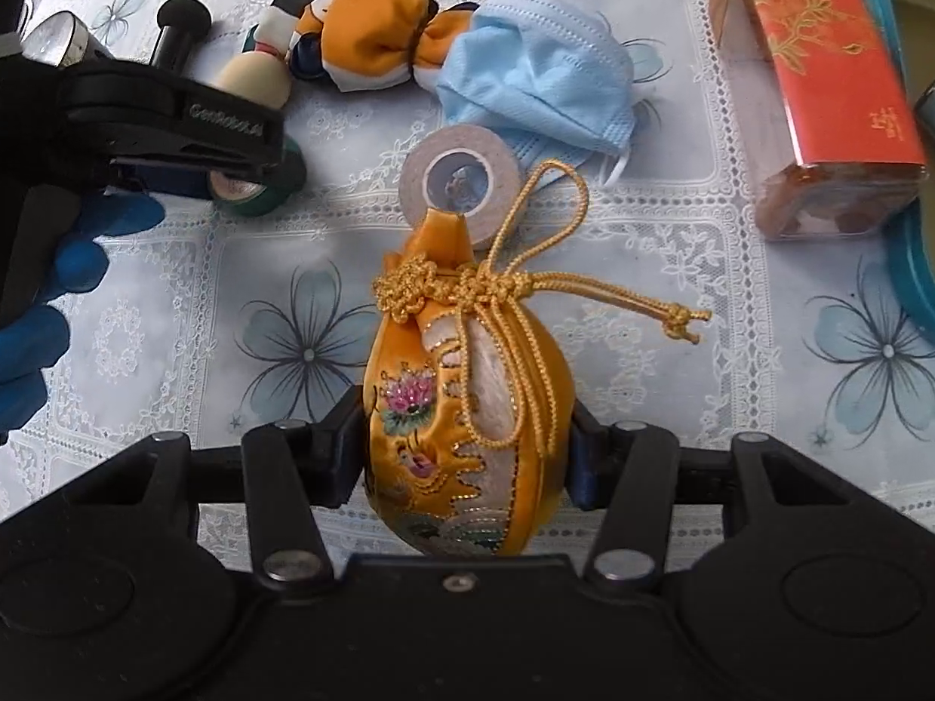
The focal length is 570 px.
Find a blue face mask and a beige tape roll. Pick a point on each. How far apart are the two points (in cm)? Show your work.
Blue face mask: pixel (536, 71), depth ≈ 22.4 cm
Beige tape roll: pixel (461, 170), depth ≈ 22.9 cm
Gap across the image ≈ 5.2 cm
Depth gap = 22.9 − 22.4 = 0.5 cm
Distance = √(gap across the image² + depth gap²) = √(5.2² + 0.5²) = 5.2 cm
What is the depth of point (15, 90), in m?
0.12
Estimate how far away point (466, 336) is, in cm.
11.7
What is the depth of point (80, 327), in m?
0.29
